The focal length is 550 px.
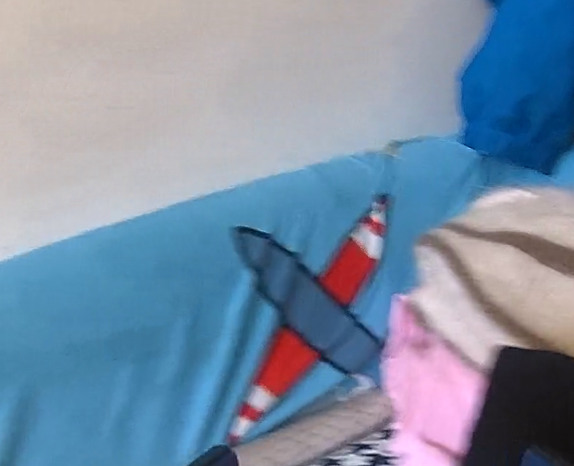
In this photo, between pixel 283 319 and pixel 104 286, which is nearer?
pixel 104 286

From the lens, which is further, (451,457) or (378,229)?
(378,229)

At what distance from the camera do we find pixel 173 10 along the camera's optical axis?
395mm

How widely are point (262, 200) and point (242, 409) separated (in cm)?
14.5

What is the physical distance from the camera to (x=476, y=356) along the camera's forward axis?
296 millimetres

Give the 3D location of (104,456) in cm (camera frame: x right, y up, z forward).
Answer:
(-12.2, -13.7, 31.6)

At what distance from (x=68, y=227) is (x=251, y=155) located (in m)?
0.15

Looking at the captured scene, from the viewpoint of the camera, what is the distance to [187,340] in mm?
346

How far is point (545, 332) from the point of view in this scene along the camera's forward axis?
264 millimetres

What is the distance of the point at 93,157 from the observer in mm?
389

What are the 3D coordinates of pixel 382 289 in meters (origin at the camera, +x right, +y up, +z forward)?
(0.071, -0.042, 0.400)

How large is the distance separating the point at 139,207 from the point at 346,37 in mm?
227

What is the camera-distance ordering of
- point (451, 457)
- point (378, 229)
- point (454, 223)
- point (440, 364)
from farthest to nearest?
point (378, 229) → point (454, 223) → point (440, 364) → point (451, 457)

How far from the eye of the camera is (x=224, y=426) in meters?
0.35

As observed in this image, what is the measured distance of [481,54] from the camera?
402 mm

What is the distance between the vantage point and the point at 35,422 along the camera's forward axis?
0.30 m

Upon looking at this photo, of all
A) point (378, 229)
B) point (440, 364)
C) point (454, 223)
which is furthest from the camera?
point (378, 229)

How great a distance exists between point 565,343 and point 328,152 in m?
0.27

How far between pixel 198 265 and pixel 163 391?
0.09m

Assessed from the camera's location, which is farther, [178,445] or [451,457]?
[178,445]

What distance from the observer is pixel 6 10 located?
0.34 m

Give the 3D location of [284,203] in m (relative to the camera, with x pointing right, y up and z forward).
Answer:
(-0.002, 0.021, 0.391)

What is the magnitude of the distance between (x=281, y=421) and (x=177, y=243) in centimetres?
14.0
